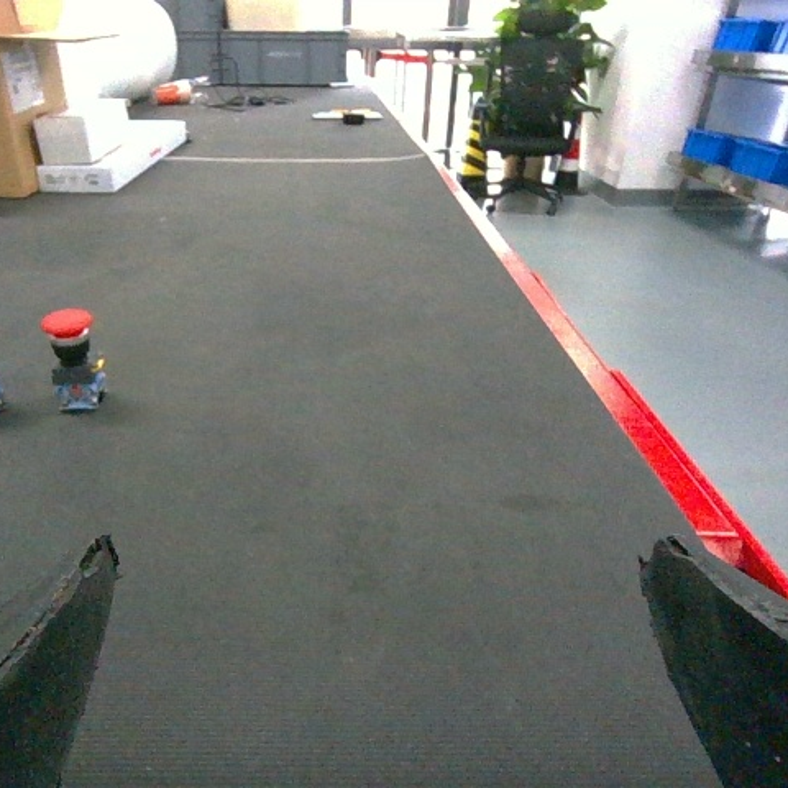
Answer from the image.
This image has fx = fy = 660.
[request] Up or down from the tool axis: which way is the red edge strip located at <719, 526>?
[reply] down
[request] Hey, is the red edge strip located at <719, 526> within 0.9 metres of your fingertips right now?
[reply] yes
